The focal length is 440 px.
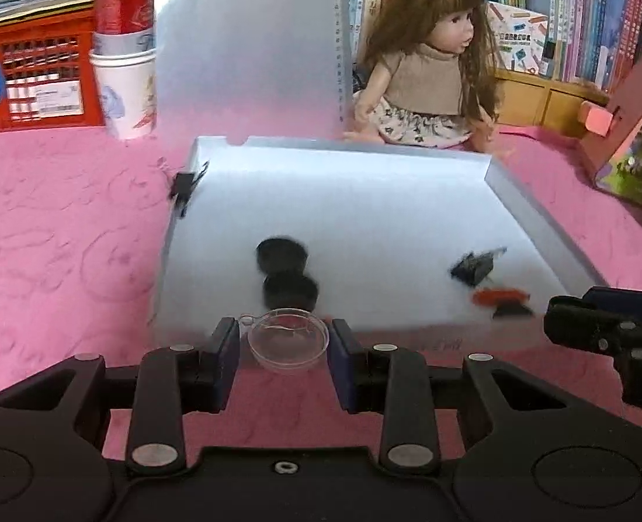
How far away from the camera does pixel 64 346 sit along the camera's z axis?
216 mm

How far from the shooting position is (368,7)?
483 millimetres

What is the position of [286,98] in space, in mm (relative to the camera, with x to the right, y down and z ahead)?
(-37, -180, 461)

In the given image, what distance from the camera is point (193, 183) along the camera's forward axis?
0.307m

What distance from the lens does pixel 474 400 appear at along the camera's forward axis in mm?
84

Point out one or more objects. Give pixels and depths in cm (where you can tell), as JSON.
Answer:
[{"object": "open box", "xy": [405, 218], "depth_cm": 36.1}, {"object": "clear dish", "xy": [286, 338]}]

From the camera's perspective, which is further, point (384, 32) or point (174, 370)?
point (384, 32)

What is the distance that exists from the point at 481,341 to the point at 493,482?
19.8cm

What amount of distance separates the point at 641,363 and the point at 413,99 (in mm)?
428

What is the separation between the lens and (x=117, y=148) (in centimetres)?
41.2

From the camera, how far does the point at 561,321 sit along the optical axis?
0.186m

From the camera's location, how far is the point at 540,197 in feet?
1.461

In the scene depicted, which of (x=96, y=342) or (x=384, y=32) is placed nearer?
(x=96, y=342)

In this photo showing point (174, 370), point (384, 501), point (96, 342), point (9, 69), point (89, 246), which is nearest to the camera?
point (384, 501)

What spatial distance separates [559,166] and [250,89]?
16.60 inches

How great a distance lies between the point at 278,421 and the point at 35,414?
156mm

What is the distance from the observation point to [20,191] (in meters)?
0.327

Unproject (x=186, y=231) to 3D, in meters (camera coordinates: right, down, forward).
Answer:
(-0.095, -0.020, 0.300)
